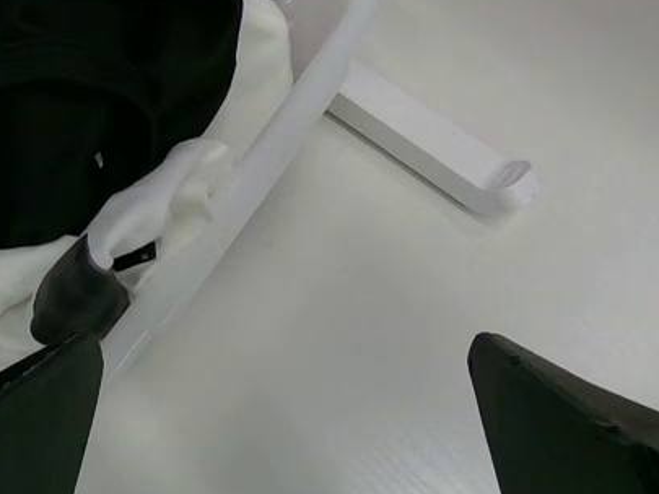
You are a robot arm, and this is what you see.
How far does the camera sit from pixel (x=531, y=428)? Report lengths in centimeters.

about 11.6 centimeters

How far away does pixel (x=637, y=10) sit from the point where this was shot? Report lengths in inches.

about 17.2 inches

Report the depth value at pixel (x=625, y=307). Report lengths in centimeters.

about 34.3 centimeters

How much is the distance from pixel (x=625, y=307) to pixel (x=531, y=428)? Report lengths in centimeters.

about 25.6 centimeters

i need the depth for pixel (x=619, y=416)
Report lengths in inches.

about 3.8 inches

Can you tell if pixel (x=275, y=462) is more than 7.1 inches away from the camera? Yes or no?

yes

